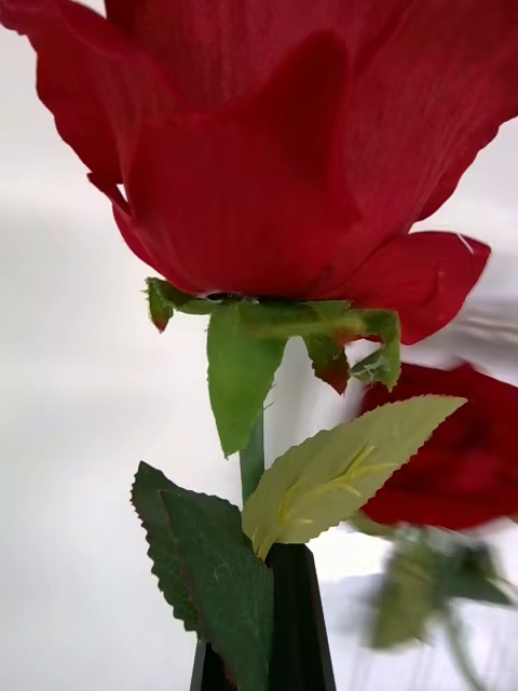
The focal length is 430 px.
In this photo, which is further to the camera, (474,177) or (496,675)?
(496,675)

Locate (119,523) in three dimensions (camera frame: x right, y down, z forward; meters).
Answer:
(-0.077, 0.101, 0.242)

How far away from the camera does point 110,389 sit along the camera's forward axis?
22.9cm

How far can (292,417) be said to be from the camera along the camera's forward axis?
253 millimetres

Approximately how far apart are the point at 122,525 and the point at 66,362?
0.327ft

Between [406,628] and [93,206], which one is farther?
[406,628]

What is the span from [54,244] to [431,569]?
293 millimetres

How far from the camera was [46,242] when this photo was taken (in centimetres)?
21.1

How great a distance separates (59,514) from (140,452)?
0.184ft

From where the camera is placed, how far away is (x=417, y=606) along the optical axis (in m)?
0.27

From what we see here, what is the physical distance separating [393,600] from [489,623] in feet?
0.29

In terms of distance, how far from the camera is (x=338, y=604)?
0.887 ft

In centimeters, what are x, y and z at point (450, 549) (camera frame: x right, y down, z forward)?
(12.6, 13.0, 27.0)

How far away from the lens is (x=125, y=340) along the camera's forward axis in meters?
0.23

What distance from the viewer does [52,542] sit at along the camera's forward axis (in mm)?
236

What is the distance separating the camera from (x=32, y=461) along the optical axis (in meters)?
0.23

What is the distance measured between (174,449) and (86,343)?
76 mm

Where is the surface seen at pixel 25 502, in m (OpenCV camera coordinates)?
(-0.125, 0.085, 0.229)

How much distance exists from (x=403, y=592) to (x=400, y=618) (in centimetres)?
1.7

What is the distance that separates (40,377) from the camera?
22.1 centimetres
